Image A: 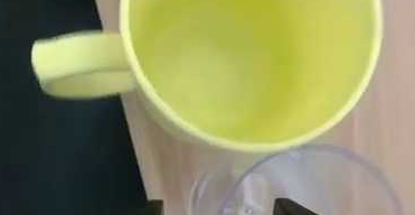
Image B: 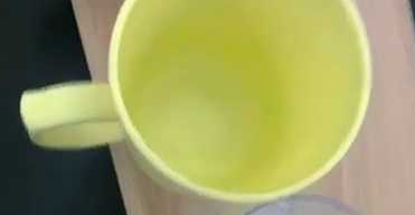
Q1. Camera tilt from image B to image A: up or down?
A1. down

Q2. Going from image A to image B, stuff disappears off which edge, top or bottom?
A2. bottom

